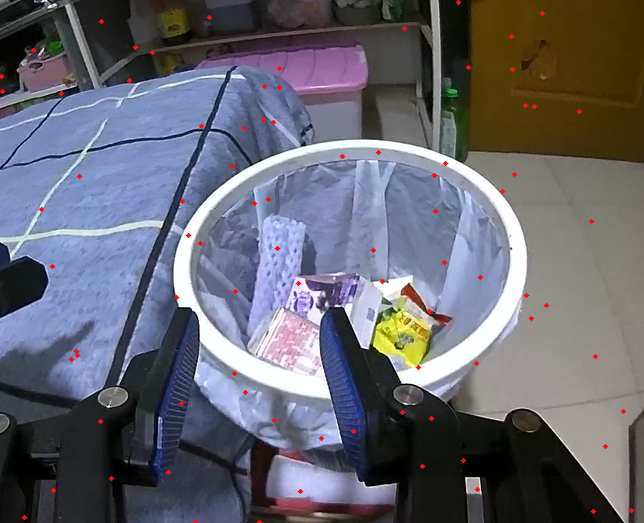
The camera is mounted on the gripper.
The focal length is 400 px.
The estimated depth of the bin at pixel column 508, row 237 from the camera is 0.25 metres.
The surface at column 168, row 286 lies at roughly 0.27 metres from the camera.
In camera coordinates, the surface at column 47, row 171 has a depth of 0.39 metres.
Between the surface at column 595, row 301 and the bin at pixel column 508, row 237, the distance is 0.77 metres.
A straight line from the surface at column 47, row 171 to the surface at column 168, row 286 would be 0.28 metres long.
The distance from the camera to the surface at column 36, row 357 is 0.21 metres.
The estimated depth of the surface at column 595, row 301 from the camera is 0.80 metres.
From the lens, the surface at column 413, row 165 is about 0.34 metres away.
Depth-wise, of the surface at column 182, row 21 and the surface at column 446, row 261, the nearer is the surface at column 446, row 261.
